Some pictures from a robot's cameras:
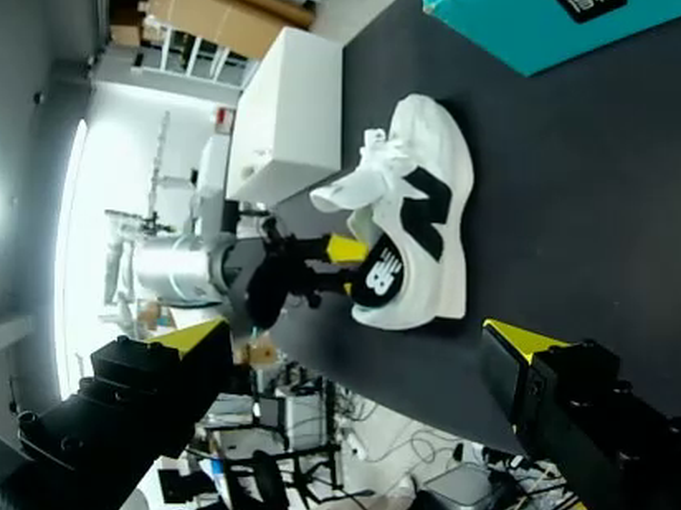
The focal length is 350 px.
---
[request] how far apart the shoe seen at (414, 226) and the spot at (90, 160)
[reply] approx. 5.01 m
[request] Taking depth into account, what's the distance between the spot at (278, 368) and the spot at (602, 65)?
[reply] approx. 2.61 m
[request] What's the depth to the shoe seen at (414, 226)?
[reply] approx. 0.36 m
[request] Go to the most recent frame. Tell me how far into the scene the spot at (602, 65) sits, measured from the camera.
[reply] approx. 0.23 m
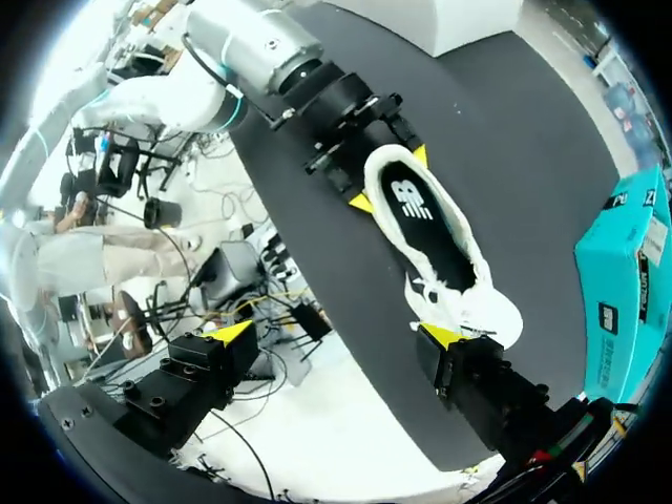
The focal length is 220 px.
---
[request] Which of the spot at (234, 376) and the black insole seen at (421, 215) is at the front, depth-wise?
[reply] the spot at (234, 376)
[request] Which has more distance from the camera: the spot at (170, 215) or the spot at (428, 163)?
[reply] the spot at (170, 215)
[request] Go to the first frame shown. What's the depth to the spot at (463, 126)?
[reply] approx. 0.39 m
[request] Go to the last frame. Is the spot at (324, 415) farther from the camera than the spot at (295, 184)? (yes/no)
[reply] yes
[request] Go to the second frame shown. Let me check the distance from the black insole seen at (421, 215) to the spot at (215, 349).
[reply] approx. 0.24 m
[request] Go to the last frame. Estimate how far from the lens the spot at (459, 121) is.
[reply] approx. 0.26 m
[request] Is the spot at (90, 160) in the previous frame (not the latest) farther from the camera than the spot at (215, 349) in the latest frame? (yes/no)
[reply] yes
